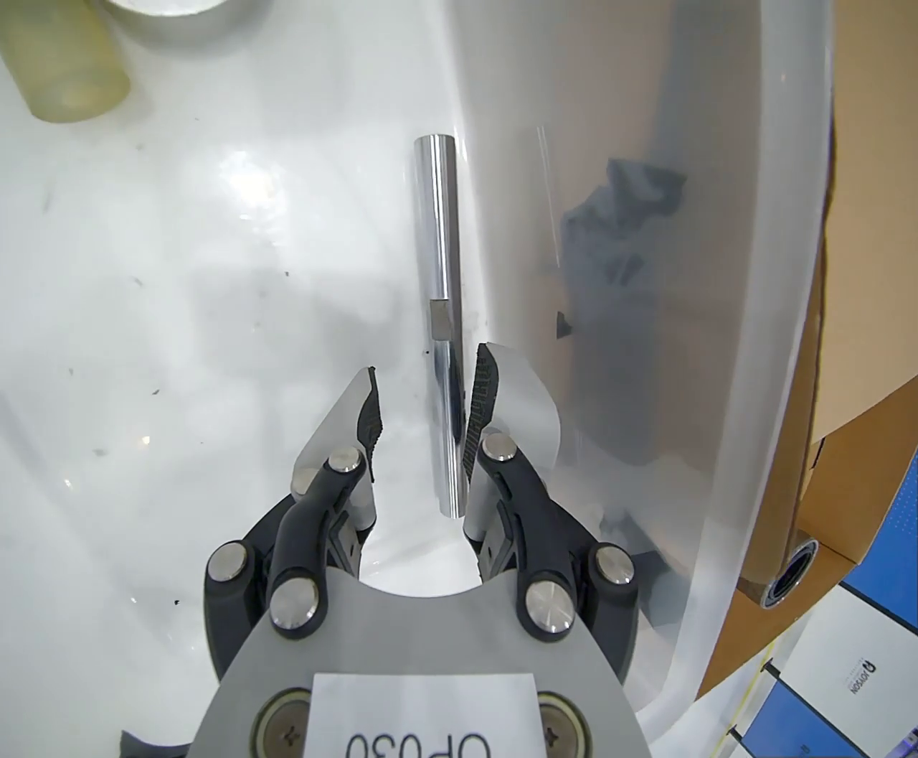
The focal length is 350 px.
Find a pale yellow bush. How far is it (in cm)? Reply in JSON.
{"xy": [64, 80], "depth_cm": 8.0}
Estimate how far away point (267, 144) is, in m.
0.109
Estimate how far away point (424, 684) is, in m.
0.050
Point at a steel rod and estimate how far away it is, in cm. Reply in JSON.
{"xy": [437, 273], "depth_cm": 12.9}
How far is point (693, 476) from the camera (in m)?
0.078
